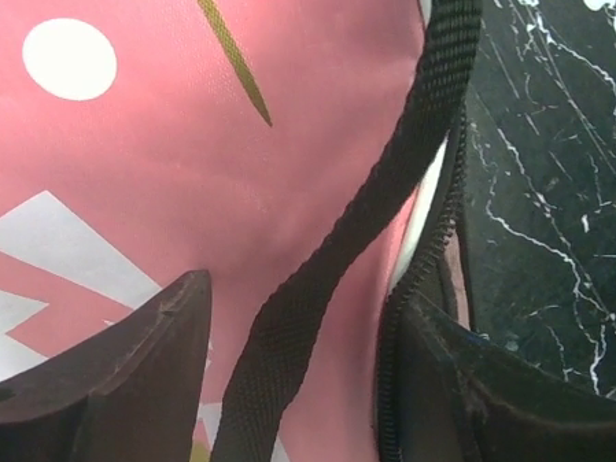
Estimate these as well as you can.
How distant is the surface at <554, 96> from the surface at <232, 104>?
181 mm
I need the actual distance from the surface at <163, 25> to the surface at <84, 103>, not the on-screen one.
28 mm
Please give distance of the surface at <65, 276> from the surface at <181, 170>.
44 mm
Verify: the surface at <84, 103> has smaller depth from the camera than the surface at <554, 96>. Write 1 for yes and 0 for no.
1
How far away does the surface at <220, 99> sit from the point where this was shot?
152 mm
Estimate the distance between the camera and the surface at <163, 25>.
144 mm
